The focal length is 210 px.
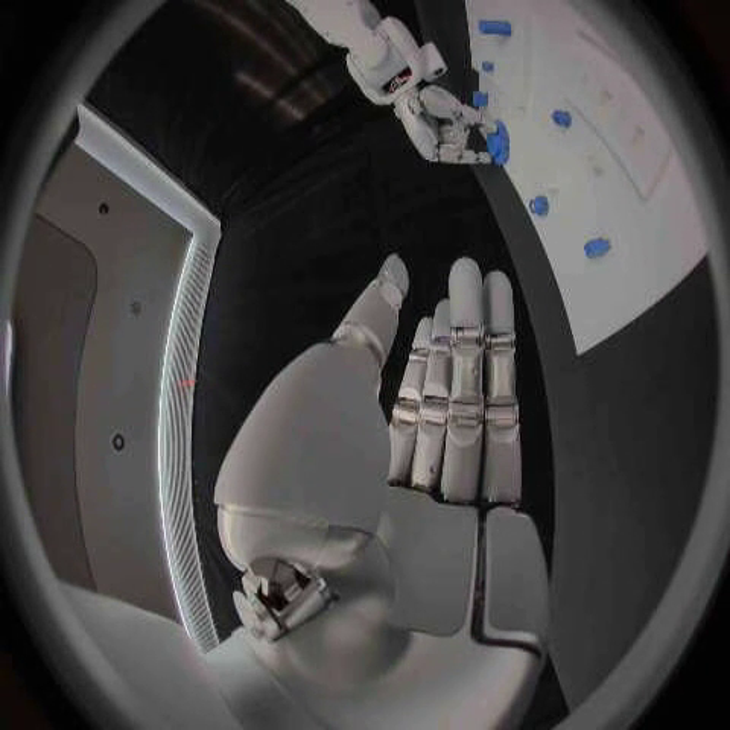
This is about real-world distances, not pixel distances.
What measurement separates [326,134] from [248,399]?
1.330 m

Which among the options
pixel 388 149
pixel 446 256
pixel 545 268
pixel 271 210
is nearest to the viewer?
pixel 545 268

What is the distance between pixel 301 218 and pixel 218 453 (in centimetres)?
106.1

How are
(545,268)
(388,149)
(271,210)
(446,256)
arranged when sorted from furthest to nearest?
(271,210) → (388,149) → (446,256) → (545,268)

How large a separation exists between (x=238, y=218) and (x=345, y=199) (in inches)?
39.81

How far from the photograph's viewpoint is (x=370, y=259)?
727mm

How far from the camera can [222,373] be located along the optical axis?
0.930 meters

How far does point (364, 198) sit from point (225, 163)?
3.741 feet

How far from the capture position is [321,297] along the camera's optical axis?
776 millimetres

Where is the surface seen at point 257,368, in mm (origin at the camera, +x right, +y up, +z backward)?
(-482, -14, -832)

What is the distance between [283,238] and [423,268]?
751 millimetres

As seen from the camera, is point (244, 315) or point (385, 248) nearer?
point (385, 248)

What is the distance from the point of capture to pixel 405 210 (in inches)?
27.96

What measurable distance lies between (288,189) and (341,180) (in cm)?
41.3

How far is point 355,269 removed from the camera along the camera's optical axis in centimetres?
74.3

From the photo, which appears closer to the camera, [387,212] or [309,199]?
[387,212]

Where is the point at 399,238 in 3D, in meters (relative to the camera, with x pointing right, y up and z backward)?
(0.116, 0.372, -0.697)

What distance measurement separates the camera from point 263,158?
104.5 cm

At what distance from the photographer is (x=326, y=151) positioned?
0.998m

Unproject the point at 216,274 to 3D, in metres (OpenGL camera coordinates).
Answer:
(-1.065, 0.511, -1.175)

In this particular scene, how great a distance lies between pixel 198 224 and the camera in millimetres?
1118

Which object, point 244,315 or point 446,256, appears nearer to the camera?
point 446,256

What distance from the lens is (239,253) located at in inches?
43.29
